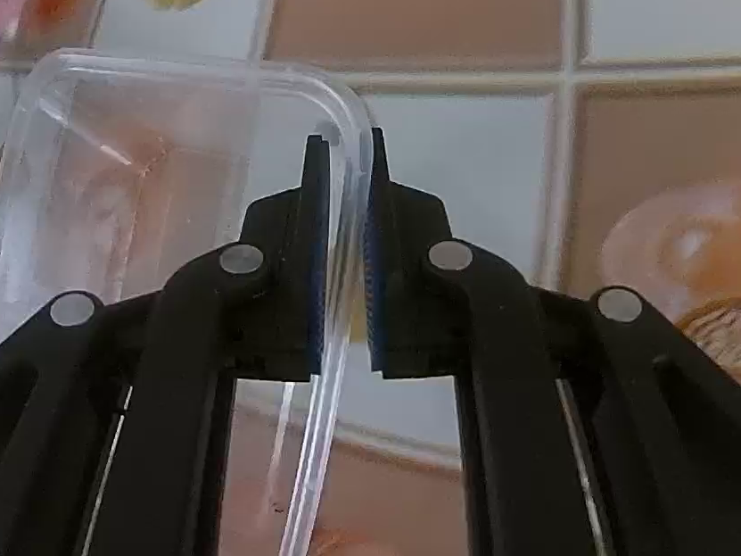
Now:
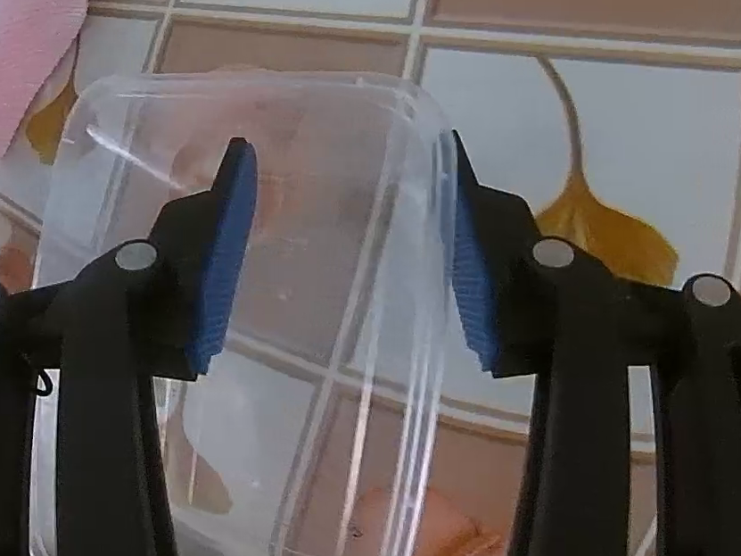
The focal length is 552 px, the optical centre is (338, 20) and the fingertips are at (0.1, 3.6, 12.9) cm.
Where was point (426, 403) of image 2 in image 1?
[322, 419]
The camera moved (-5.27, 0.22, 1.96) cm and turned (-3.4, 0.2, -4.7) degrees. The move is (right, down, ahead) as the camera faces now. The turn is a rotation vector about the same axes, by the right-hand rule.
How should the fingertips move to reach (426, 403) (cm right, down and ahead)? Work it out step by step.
Match in image 1: (322, 419)
Lens distortion: too large to triangulate
Depth ≈ 11.6 cm
Right of the camera ≈ 2.3 cm
Down from the camera ≈ 9.9 cm
Offset = (right, down, depth) − fingertips = (2.3, 9.9, 11.6) − (0.1, 3.6, 12.9) = (2.2, 6.3, -1.3) cm
Is that point where the fingertips would close? no
